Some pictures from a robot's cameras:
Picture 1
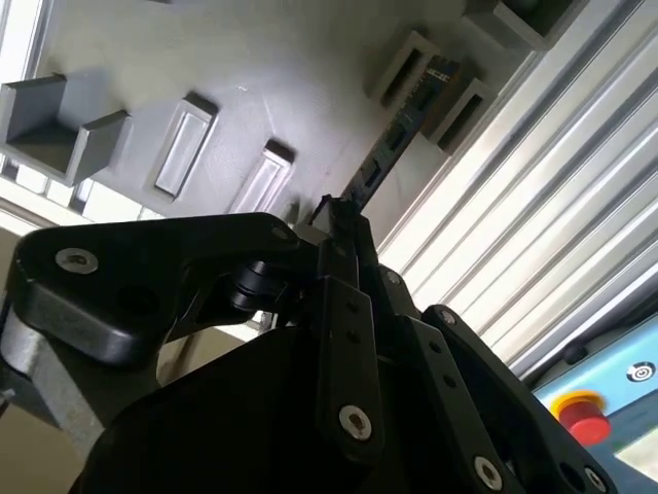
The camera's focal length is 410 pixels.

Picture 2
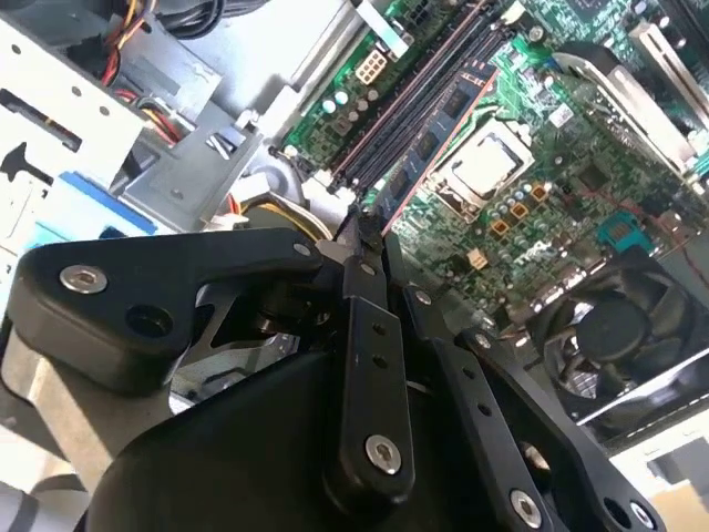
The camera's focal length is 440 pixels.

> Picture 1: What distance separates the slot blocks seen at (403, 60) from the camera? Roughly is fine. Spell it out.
Eighteen centimetres
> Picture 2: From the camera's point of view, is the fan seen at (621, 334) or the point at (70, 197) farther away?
The fan seen at (621, 334)
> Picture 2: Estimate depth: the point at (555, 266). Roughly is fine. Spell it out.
Thirty-six centimetres
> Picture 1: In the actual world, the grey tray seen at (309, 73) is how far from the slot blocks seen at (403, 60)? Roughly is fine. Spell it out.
Five centimetres
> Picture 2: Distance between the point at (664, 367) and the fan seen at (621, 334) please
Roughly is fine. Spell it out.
Three centimetres
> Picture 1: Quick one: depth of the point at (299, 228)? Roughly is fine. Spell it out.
Thirteen centimetres
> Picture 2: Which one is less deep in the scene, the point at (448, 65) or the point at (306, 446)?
The point at (306, 446)
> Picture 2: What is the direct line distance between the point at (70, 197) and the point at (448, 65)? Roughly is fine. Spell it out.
Twenty-two centimetres
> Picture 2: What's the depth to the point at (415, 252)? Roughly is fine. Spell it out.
Thirty-five centimetres
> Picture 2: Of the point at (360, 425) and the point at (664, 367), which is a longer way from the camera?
The point at (664, 367)
